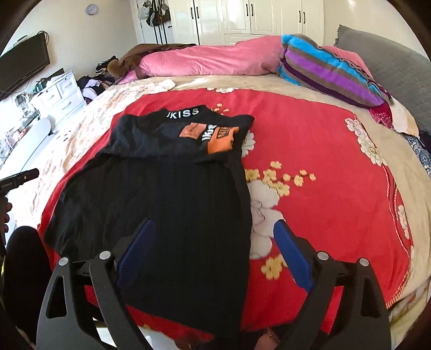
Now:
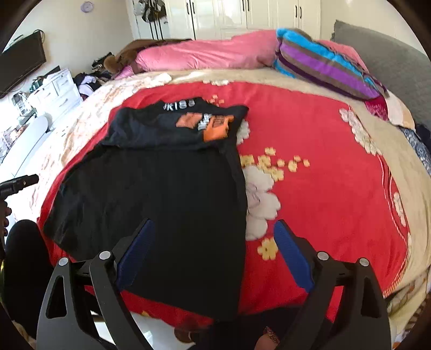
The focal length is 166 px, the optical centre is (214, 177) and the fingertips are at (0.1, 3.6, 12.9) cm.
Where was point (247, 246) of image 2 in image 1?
[251, 265]
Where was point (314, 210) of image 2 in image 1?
[320, 227]
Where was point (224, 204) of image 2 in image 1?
[228, 221]
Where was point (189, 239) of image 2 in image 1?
[191, 256]
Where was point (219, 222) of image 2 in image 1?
[223, 240]
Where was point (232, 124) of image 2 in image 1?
[237, 135]
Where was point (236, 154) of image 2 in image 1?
[241, 167]
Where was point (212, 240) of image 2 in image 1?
[216, 258]
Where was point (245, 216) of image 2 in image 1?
[249, 234]
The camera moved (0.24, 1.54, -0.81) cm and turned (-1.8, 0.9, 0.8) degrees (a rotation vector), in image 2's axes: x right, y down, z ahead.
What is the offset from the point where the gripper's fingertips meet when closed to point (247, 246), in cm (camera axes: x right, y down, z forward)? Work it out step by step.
Same point in image 1: (251, 265)
Lens distortion: too large to triangulate
Depth by eye ≈ 19.5 cm
Right of the camera ≈ 4.3 cm
Down from the camera ≈ 8.9 cm
Offset = (right, down, depth) − fingertips = (4.3, 8.9, 19.5) − (0.1, 3.6, 12.9) = (4.2, 5.3, 6.6) cm
Between the fingers? no
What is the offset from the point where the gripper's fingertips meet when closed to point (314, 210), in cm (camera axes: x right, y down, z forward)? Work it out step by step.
Same point in image 1: (320, 227)
Lens distortion: too large to triangulate
Depth by eye ≈ 21.5 cm
Right of the camera ≈ 15.4 cm
Down from the camera ≈ 5.1 cm
Offset = (right, down, depth) − fingertips = (15.4, 5.1, 21.5) − (0.1, 3.6, 12.9) = (15.3, 1.5, 8.6) cm
Between the fingers? no
